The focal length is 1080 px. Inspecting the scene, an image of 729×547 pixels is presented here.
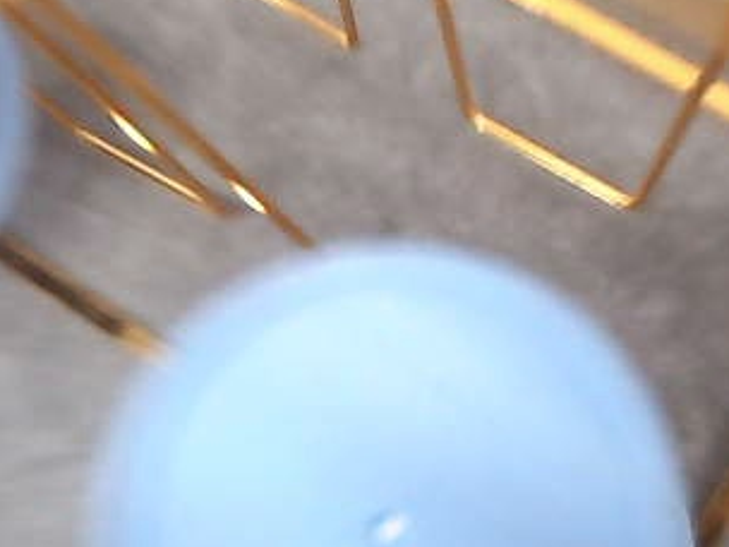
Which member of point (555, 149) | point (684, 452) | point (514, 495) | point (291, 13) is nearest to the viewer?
point (514, 495)

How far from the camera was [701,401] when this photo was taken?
0.239m

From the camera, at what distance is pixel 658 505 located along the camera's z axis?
0.322 feet

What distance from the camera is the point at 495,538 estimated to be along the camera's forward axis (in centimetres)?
9.8

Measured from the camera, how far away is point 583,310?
249mm

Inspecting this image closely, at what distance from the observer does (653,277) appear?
249 mm

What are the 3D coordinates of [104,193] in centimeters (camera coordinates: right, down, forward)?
(-6.5, -2.0, 28.0)

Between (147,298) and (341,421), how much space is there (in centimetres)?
17.5

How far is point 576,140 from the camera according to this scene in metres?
0.261

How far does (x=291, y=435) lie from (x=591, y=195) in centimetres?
16.8

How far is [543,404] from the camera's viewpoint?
10.1cm

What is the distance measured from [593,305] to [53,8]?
0.499 ft

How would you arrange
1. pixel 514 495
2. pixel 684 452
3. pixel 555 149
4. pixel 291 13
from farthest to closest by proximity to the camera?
1. pixel 291 13
2. pixel 555 149
3. pixel 684 452
4. pixel 514 495

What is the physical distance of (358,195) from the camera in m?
0.268

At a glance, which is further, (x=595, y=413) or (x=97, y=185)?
(x=97, y=185)

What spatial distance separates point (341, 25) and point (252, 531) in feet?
0.648

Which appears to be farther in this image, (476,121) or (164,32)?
(164,32)

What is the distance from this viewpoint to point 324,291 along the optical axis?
0.109m

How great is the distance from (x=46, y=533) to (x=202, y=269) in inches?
2.87

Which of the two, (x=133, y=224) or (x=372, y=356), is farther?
(x=133, y=224)

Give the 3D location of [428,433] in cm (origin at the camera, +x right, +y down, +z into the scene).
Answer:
(0.6, 1.5, 10.1)

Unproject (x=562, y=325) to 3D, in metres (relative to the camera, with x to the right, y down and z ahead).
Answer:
(0.020, 0.005, 0.106)
